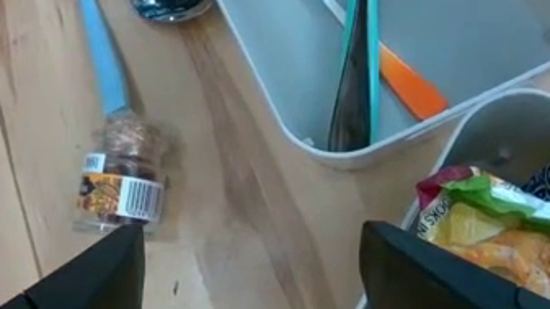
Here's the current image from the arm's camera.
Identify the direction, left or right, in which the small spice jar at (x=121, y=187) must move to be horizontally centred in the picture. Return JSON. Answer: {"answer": "right"}
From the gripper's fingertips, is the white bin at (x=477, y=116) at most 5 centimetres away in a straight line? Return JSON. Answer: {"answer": false}
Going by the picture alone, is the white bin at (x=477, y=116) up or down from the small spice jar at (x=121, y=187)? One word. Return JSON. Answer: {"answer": "up"}
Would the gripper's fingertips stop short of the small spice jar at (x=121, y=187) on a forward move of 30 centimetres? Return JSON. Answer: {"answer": false}
